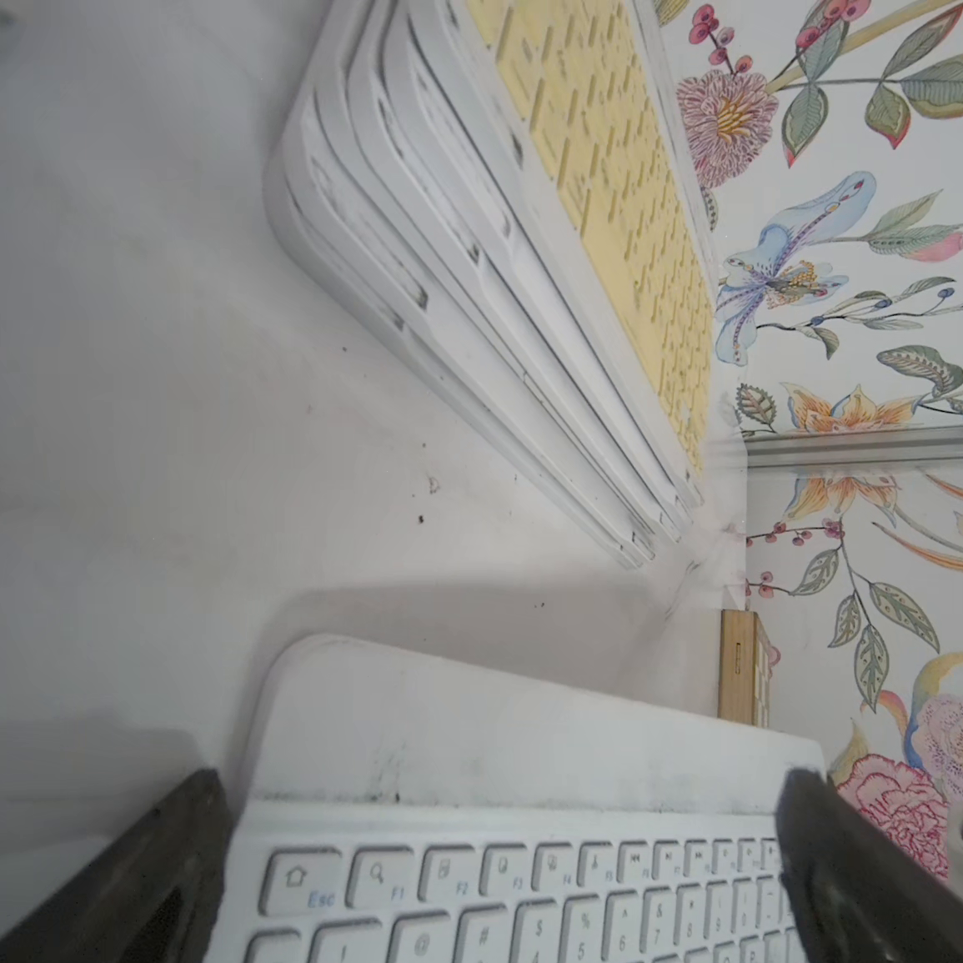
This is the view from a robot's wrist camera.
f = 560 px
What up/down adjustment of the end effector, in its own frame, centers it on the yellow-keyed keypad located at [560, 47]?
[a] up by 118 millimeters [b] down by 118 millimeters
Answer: [a]
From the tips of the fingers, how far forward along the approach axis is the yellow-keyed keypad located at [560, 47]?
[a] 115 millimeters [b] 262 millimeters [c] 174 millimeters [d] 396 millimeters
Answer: [a]
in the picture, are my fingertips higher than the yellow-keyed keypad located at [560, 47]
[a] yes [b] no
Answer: [b]
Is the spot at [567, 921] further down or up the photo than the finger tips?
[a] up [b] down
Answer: [b]
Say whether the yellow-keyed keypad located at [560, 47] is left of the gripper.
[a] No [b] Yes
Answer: [a]
